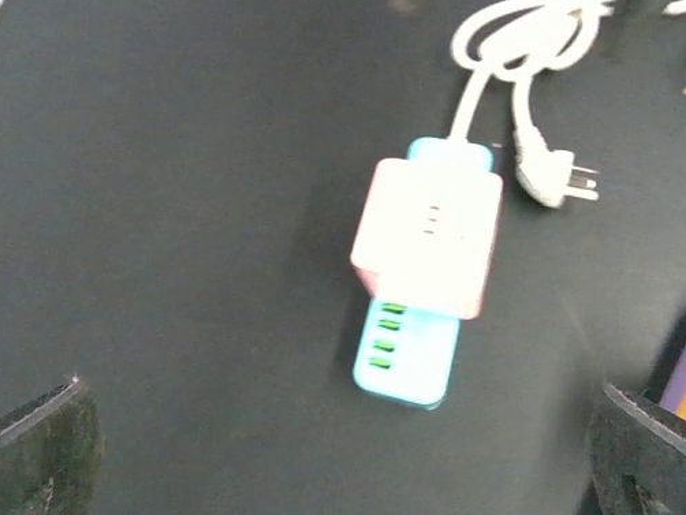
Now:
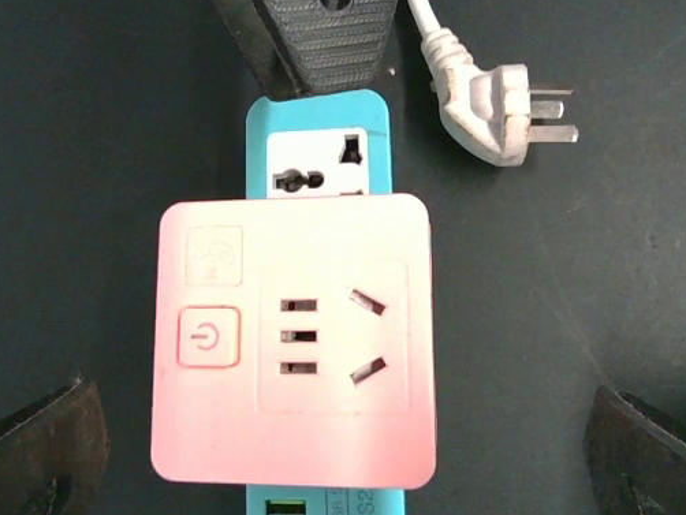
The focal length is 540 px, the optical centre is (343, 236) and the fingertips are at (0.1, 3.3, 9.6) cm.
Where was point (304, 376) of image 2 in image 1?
[427, 234]
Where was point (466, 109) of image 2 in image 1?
[532, 168]
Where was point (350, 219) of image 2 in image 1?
[464, 176]
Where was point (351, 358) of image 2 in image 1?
[449, 234]
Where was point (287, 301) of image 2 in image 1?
[428, 205]
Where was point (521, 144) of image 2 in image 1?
[558, 193]
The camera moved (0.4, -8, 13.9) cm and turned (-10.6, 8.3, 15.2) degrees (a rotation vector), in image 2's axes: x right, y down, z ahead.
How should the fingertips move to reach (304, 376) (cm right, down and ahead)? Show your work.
Same point in image 1: (427, 234)
Lens distortion: small
Without the rotation = (427, 234) rotated by (10.6, -8.3, -15.2) degrees = (333, 123)
Shift in y = 123 − 376 = -253 px
Pixels from centre = 123 − 236 = -113 px
Depth = (focal length × move down − pixels from centre × move ahead) ÷ shift = (540 × (-8) − (-113) × 13.9) ÷ (-253) = (-4320 − (-1570.7)) ÷ (-253) = -2749.3 ÷ (-253) = 10.9 cm
Right of the camera = (x − centre x) × depth ÷ focal length = (304 − 343) × 10.9 ÷ 540 = -0.8 cm
Down from the camera = (y − centre y) × depth ÷ focal length = (376 − 236) × 10.9 ÷ 540 = 2.8 cm
From the fingertips = (right, down, depth) − fingertips = (-0.8, 2.8, 10.9) − (0.1, 3.3, 9.6) = (-0.9, -0.5, 1.3) cm
Between the fingers? maybe
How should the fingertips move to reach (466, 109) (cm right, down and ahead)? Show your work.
Same point in image 1: (532, 168)
Lens distortion: small
Without the rotation = (532, 168) rotated by (10.6, -8.3, -15.2) degrees = (418, 30)
Shift in y = 30 − 109 = -79 px
Pixels from centre = 30 − 236 = -206 px
Depth = (focal length × move down − pixels from centre × move ahead) ÷ shift = (540 × (-8) − (-206) × 13.9) ÷ (-79) = (-4320 − (-2863.4)) ÷ (-79) = -1456.6 ÷ (-79) = 18.4 cm
Right of the camera = (x − centre x) × depth ÷ focal length = (466 − 343) × 18.4 ÷ 540 = 4.2 cm
Down from the camera = (y − centre y) × depth ÷ focal length = (109 − 236) × 18.4 ÷ 540 = -4.3 cm
From the fingertips = (right, down, depth) − fingertips = (4.2, -4.3, 18.4) − (0.1, 3.3, 9.6) = (4.1, -7.6, 8.8) cm
Between the fingers? no
